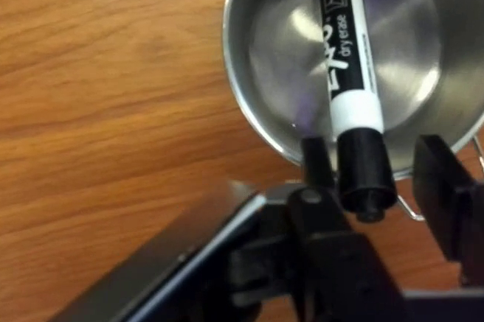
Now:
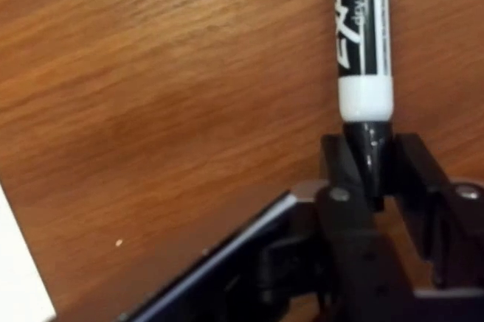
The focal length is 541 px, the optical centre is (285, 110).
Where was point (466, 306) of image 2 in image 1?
on the gripper
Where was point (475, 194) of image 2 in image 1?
on the gripper
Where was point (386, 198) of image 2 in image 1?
on the gripper
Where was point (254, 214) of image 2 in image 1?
on the gripper
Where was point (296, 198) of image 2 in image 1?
on the gripper
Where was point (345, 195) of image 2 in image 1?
on the gripper
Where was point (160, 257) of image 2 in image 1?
on the gripper
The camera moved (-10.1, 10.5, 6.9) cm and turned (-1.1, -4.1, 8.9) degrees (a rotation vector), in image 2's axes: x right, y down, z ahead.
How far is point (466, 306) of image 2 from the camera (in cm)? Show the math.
Match in image 1: it moves with the camera, so can't triangulate
Estimated depth ≈ 9.2 cm
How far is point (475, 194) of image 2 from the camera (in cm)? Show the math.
Match in image 1: it moves with the camera, so can't triangulate
Estimated depth ≈ 13.0 cm
